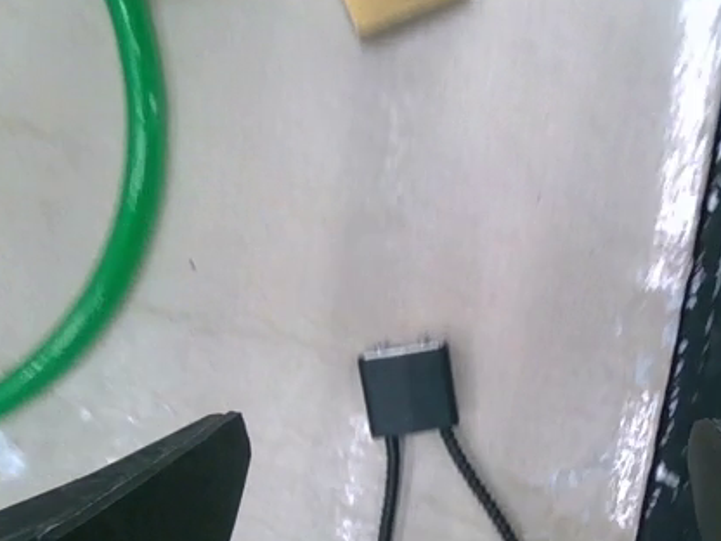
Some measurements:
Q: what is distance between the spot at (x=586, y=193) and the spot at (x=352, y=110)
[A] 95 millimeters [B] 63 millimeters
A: A
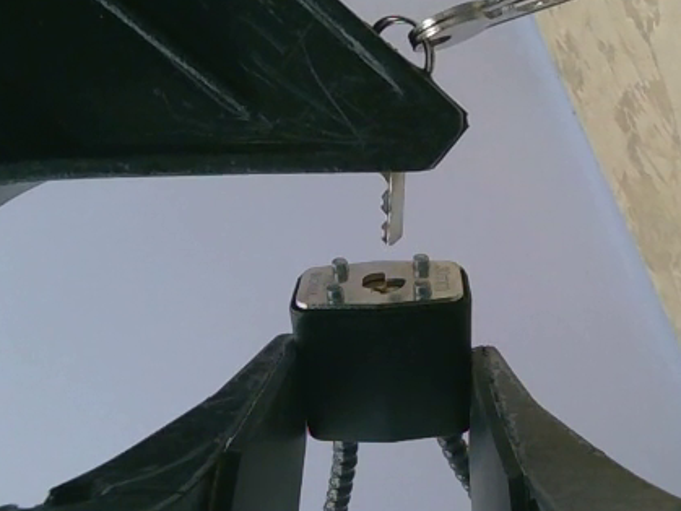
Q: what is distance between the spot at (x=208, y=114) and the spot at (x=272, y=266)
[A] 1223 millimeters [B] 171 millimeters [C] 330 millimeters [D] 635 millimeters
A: D
